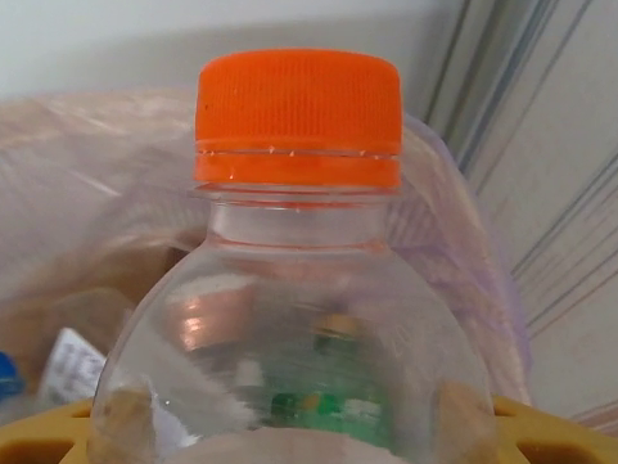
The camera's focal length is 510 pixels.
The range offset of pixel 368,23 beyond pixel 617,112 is 15 centimetres.
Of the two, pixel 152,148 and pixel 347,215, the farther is pixel 152,148.
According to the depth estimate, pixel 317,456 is 6 centimetres from the camera.
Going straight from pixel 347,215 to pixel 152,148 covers 18 centimetres.
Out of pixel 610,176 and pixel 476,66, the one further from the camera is pixel 476,66.
